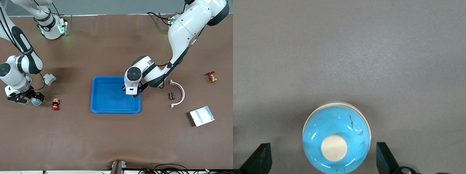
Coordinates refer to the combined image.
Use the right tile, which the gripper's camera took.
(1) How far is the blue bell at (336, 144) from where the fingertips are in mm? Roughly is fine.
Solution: 27
